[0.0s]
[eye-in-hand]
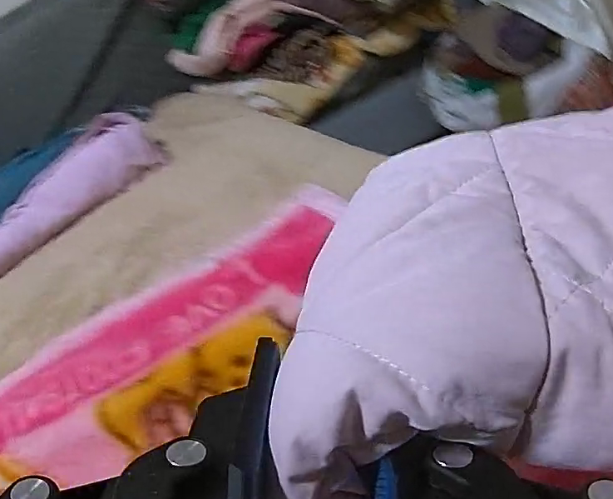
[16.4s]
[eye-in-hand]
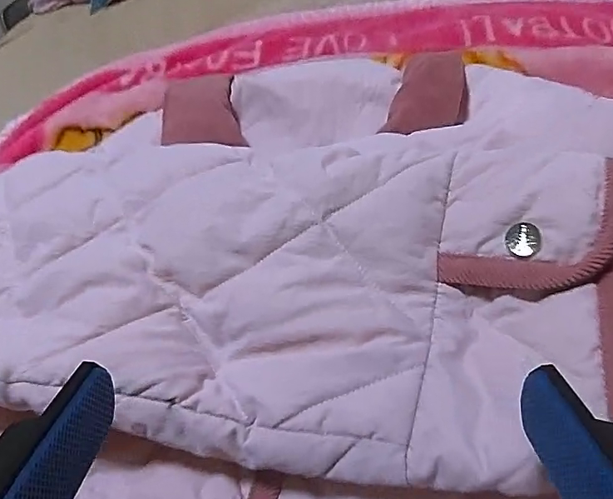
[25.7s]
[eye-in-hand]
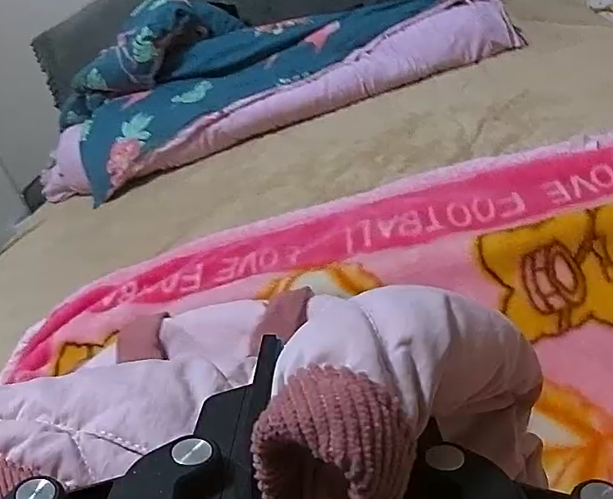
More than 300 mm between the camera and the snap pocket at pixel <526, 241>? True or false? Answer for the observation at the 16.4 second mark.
False.
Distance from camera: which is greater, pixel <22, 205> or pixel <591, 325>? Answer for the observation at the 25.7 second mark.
pixel <22, 205>
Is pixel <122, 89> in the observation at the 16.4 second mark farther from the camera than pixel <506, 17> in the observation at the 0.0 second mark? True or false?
False.
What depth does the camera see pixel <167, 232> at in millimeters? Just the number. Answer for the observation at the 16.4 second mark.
230
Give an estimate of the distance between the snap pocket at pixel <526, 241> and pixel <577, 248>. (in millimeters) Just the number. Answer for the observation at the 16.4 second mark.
21
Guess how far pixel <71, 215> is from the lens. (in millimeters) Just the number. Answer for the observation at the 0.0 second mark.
1056
